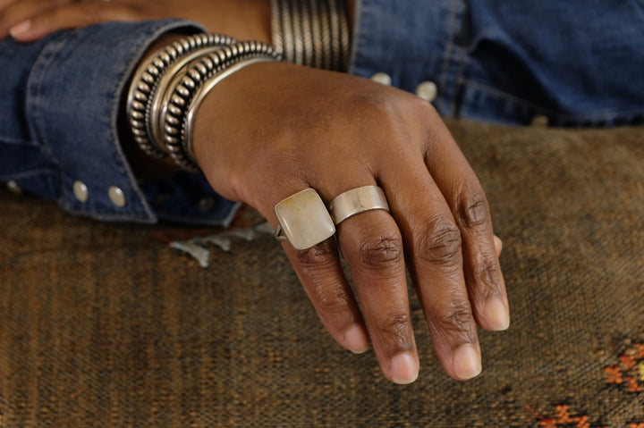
The width of the square quartz ring @ (303,220) is 20 millimetres.
The object referred to as the plain silver band ring @ (357,203) is roughly 20 millimetres long.
Seen from the camera, the plain silver band ring @ (357,203) lies at a depth of 310 millimetres.
